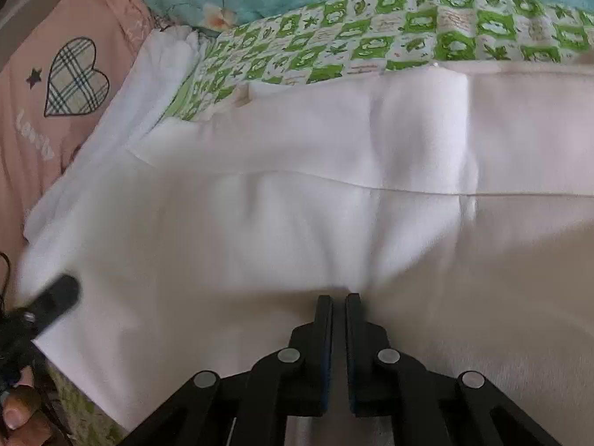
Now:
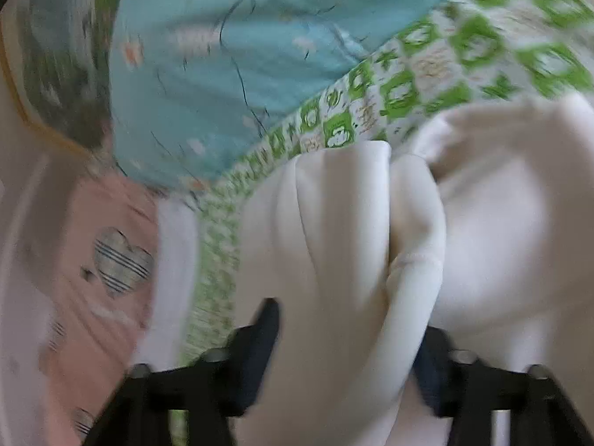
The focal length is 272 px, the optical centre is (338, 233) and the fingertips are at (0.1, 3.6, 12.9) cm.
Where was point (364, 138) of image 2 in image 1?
[527, 43]
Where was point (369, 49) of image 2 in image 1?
out of view
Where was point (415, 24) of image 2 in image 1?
[590, 12]
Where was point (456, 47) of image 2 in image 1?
out of view
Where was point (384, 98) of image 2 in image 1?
[556, 30]
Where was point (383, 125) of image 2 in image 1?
[555, 45]
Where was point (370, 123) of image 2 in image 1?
[538, 37]
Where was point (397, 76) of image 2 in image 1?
[570, 27]
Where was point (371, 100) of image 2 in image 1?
[542, 24]
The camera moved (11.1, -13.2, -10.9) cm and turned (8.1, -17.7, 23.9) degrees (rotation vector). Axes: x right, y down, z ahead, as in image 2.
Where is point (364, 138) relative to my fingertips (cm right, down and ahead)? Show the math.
Same point in image 1: (527, 43)
Lens distortion: too large to triangulate
Estimated depth: about 23.8 cm
Right of the camera: about 2.4 cm
Down from the camera: about -8.7 cm
Offset = (right, down, depth) - fingertips = (2.4, -8.7, 23.8) - (0.1, 3.6, 12.9) = (2.3, -12.3, 10.9) cm
Would closing now pinch that exact spot? no
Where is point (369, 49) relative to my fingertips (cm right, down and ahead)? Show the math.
Same point in image 1: out of view, so can't triangulate
Estimated depth: about 23.6 cm
Right of the camera: about 3.2 cm
Down from the camera: about -19.4 cm
Offset = (right, down, depth) - fingertips = (3.2, -19.4, 23.6) - (0.1, 3.6, 12.9) = (3.1, -23.0, 10.7) cm
Would closing now pinch that exact spot? no
